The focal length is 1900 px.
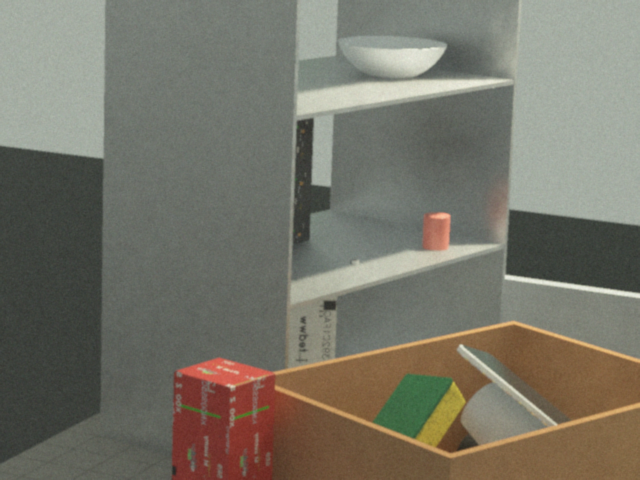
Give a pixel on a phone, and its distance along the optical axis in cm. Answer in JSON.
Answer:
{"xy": [514, 386], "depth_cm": 198.2}

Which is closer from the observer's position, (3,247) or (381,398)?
(381,398)

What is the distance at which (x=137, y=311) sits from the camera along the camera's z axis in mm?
2221

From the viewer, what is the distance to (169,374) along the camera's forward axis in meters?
2.204

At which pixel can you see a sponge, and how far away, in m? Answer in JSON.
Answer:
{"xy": [421, 408], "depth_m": 1.854}

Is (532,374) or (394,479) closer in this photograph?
(394,479)

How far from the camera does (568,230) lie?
6.418 metres

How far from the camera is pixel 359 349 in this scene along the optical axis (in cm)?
258.5

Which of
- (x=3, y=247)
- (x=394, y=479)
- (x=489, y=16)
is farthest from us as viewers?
(x=3, y=247)

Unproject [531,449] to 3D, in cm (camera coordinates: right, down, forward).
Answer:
(20.2, 20.0, 181.8)

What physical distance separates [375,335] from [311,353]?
262mm

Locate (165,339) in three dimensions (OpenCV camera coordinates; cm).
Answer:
(-17.8, 11.5, 220.0)

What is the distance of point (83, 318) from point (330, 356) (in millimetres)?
2869

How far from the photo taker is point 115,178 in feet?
7.250

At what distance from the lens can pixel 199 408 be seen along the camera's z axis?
6.131 feet

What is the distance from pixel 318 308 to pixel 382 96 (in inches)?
11.14

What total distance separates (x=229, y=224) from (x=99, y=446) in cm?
33.8

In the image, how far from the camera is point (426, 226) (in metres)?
2.362

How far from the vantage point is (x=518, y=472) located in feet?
5.945
